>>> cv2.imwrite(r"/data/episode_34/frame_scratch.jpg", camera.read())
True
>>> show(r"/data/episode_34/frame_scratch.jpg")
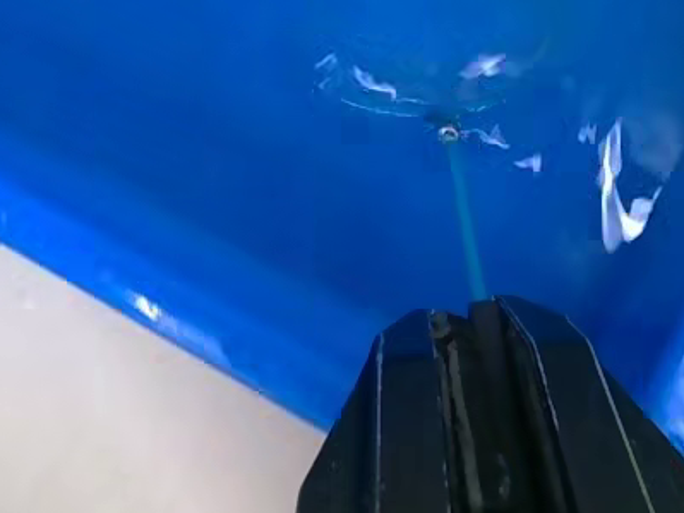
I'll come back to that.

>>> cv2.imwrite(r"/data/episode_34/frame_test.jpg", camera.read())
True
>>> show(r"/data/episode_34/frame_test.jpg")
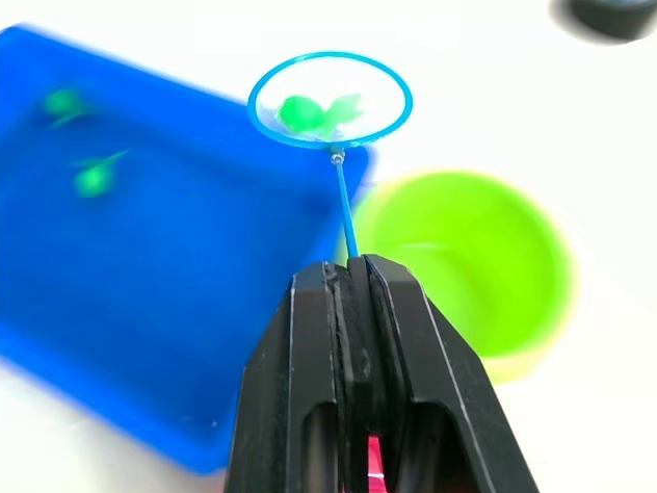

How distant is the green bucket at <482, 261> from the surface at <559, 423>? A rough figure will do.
10cm
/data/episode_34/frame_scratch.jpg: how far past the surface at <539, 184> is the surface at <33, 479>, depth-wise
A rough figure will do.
5cm
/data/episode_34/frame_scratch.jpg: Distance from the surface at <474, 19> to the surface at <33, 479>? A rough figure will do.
18cm
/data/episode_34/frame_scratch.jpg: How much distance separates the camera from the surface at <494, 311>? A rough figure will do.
8cm
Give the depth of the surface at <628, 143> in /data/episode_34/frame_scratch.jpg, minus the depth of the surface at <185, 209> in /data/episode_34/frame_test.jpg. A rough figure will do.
-14cm
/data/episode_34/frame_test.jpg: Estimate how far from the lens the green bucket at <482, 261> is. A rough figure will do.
24cm
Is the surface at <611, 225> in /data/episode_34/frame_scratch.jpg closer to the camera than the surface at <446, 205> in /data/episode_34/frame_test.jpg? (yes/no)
yes
